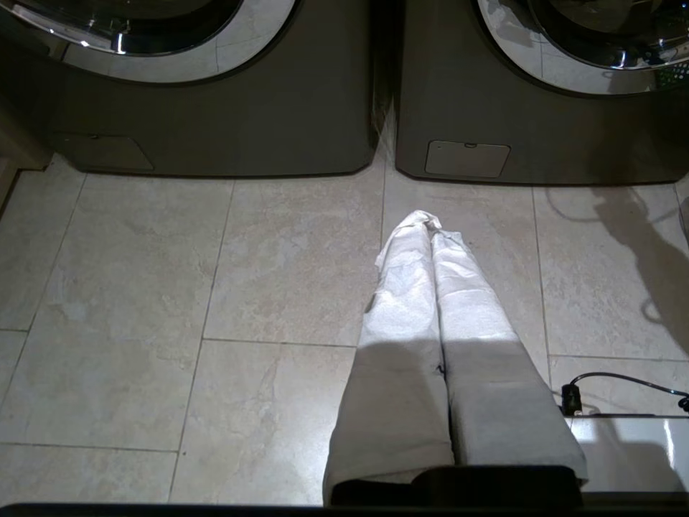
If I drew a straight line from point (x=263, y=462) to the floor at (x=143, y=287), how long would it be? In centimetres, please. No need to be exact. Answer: About 44 centimetres
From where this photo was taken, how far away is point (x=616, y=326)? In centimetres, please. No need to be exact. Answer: About 89 centimetres
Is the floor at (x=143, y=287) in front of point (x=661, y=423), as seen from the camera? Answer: No
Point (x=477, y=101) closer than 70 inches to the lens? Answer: Yes
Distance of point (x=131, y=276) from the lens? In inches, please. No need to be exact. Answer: About 40 inches
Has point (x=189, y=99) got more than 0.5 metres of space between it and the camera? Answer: Yes
